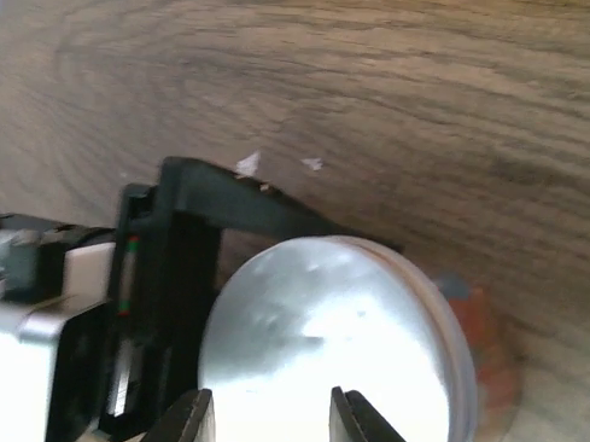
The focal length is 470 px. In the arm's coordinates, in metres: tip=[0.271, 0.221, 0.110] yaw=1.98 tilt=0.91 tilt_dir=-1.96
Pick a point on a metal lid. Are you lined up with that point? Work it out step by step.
Metal lid: pixel (315, 317)
Where the gripper would land if lowered vertically: (453, 379)
Error right in the picture ≈ -0.012 m
Error up in the picture ≈ 0.020 m
Picture right, in the arm's axes = (cos(yaw), sin(yaw)) = (cos(1.98), sin(1.98)) = (-0.398, 0.917)
Picture up, in the arm's axes = (-sin(yaw), cos(yaw)) = (-0.917, -0.398)
Move = error right × picture right + error up × picture up = -0.012 × (-0.398, 0.917) + 0.020 × (-0.917, -0.398) = (-0.014, -0.019) m
Goal = tip + move = (0.271, 0.221) + (-0.014, -0.019) = (0.257, 0.202) m
Distance to move = √((-0.014)² + (-0.019)²) = 0.024 m
Lined up (within 0.02 m)? 0.024 ≥ 0.02, so no
